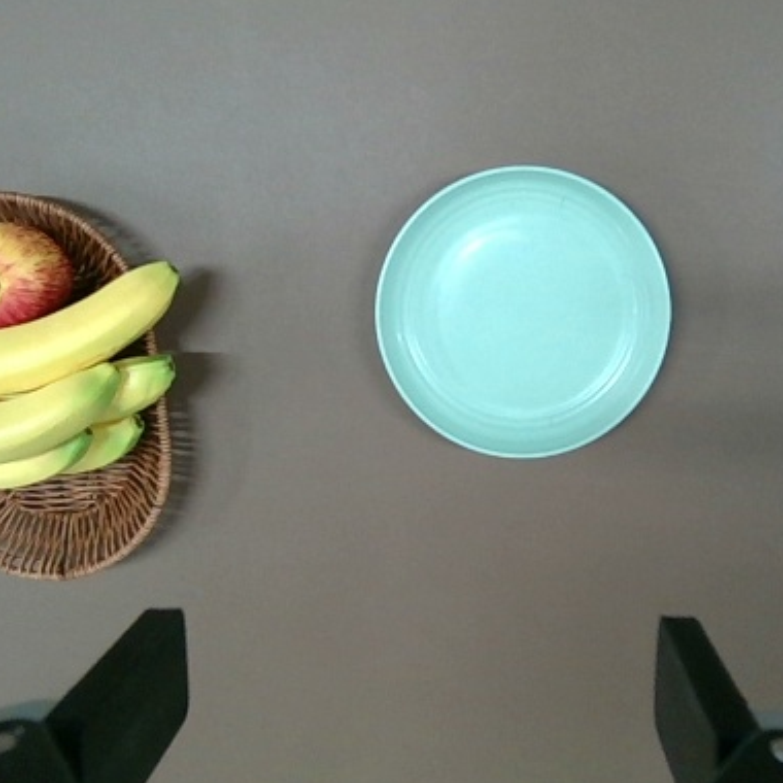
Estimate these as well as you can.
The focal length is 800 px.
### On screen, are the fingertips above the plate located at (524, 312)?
Nope.

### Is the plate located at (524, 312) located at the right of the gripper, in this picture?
yep

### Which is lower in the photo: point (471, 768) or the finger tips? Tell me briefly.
In the photo, point (471, 768) appears lower than the finger tips.

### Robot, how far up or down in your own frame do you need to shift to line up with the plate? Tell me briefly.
Move 6.0 centimetres up.

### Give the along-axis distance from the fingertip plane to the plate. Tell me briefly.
About 40.1 centimetres, forward only.

